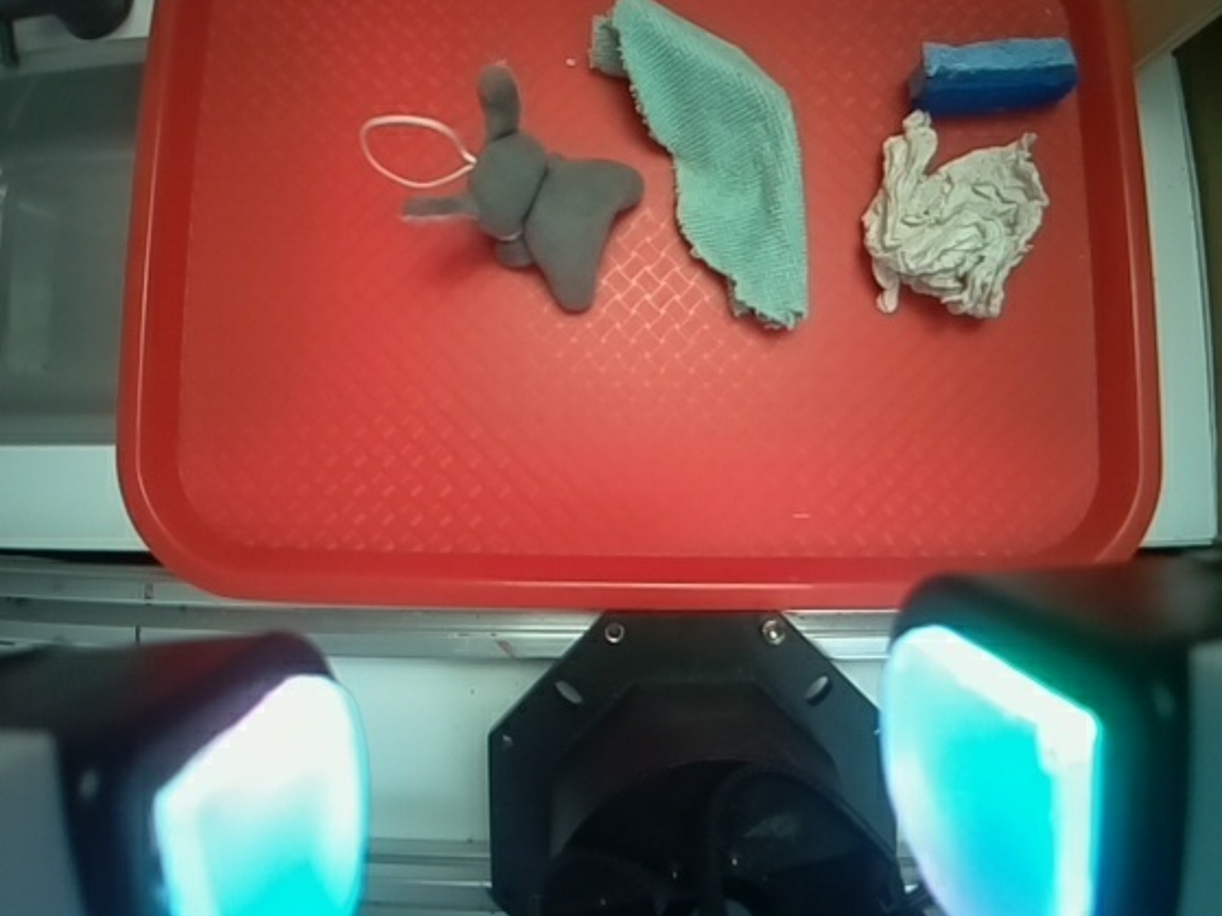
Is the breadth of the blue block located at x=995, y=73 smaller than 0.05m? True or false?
True.

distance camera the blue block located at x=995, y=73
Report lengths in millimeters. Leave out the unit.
277

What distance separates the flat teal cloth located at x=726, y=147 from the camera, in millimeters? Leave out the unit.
281

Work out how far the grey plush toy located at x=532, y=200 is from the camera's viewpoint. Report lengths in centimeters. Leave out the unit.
26.7

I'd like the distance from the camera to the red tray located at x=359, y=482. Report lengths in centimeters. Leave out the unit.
29.4

